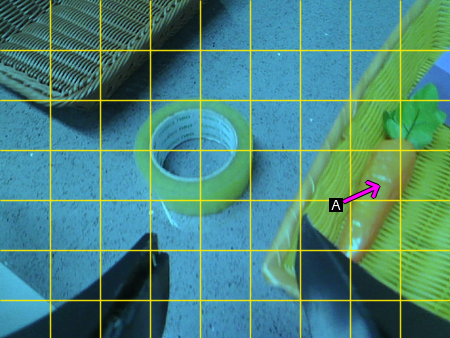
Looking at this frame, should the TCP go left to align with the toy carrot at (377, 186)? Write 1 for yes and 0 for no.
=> 0
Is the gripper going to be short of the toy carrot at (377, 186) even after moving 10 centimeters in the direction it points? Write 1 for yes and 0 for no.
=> 1
